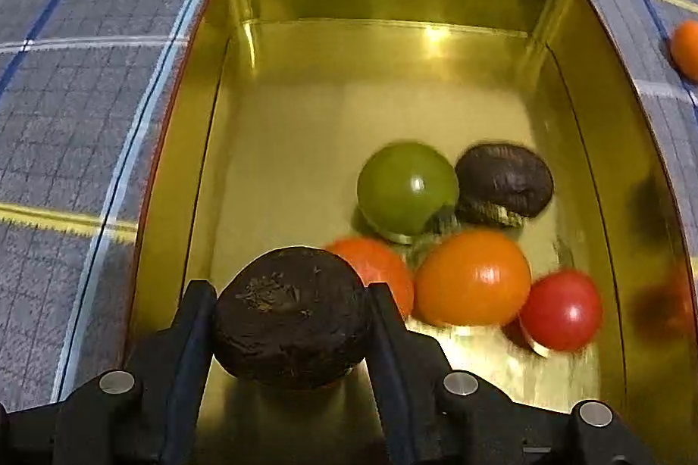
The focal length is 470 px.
Query: I'm wondering whether the dark wrinkled round fruit at (290, 325) is less wide than 2 centimetres. Return JSON.
Result: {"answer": false}
Query: Calculate the distance from the tangerine at (475, 277) to the red tomato at (559, 315). I need it in centimeters. Return JSON.
Result: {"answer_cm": 3.5}
Query: Do you think the dark wrinkled round fruit at (290, 325) or the tangerine at (475, 277) is closer to the camera? Return JSON.
Result: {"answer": "dark wrinkled round fruit"}
